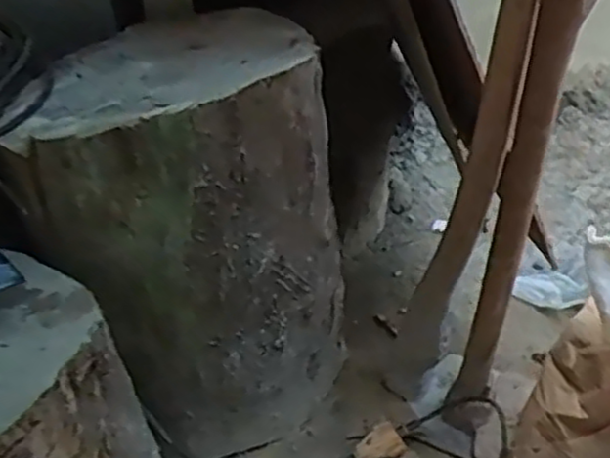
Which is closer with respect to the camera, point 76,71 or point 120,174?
point 120,174

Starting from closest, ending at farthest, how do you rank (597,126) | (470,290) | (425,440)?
(425,440) → (470,290) → (597,126)

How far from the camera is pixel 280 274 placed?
0.868 m

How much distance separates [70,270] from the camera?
780 millimetres

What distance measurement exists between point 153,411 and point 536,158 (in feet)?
1.791

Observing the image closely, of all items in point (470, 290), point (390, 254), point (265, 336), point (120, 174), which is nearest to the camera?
point (120, 174)

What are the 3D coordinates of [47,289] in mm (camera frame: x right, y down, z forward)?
(-263, 62, 737)

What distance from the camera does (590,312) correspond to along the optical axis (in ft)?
2.949

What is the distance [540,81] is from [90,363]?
0.490m

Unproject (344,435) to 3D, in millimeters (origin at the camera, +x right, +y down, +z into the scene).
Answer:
(56, 291, 1020)

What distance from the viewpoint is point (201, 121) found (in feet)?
2.365

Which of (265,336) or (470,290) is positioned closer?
(265,336)

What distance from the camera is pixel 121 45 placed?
939 mm

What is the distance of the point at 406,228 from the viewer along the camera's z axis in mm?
1445

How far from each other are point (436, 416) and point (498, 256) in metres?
0.256

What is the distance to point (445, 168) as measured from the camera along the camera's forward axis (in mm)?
1563

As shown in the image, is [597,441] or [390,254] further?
[390,254]

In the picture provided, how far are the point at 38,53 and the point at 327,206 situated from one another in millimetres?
402

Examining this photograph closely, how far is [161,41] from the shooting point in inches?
36.41

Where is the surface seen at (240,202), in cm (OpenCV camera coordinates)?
(-6.9, -2.8, 78.5)

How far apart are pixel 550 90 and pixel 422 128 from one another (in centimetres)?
89.6

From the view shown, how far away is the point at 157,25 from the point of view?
97.0cm

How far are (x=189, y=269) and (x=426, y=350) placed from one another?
336mm
